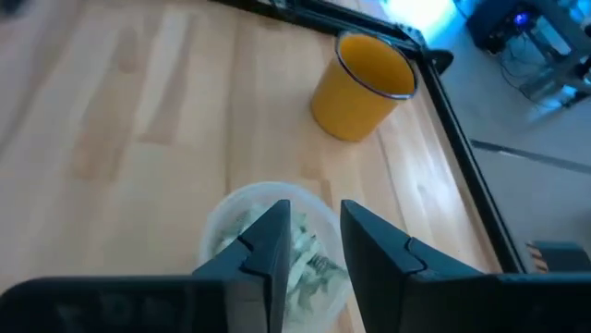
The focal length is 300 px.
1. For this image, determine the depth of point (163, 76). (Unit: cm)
35.2
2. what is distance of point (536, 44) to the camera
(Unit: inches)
116.0
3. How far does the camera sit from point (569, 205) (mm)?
2042
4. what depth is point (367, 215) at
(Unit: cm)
9.2
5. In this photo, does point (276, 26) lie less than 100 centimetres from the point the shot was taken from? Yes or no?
yes
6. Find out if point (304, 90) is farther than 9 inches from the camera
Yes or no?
yes
